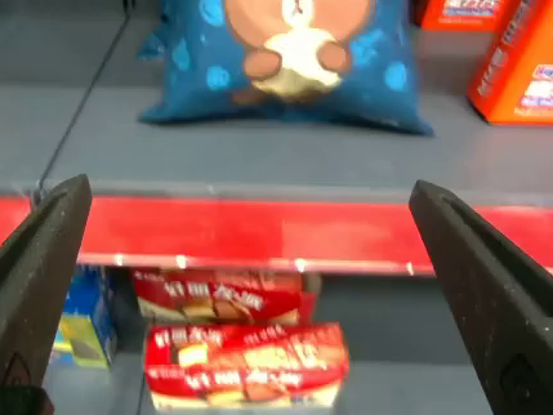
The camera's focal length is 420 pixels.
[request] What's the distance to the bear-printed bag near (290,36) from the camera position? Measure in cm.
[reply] 24.6 cm
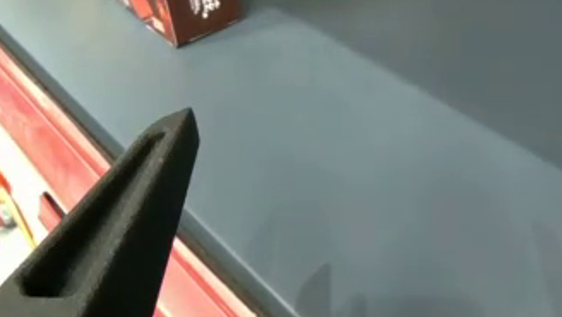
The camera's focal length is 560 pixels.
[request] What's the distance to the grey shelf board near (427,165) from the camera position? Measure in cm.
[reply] 24.7 cm
